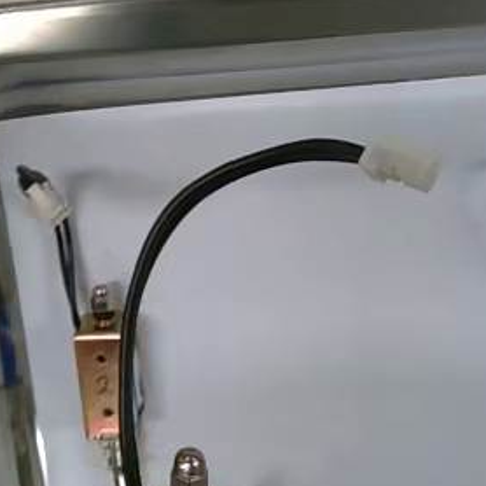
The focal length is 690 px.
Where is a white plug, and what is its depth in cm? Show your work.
Pixel: (418, 170)
Edge pixels: (361, 158), (436, 174)
Span in the image = √((436 - 361)² + (174 - 158)²) = 77 px
Real span ≈ 2.1 cm
Distance = focal length × real span / span in the image = 690 × 2.1 / 77 = 18.8 cm
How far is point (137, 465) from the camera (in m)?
0.18
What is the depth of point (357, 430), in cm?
19.7
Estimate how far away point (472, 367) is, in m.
0.20
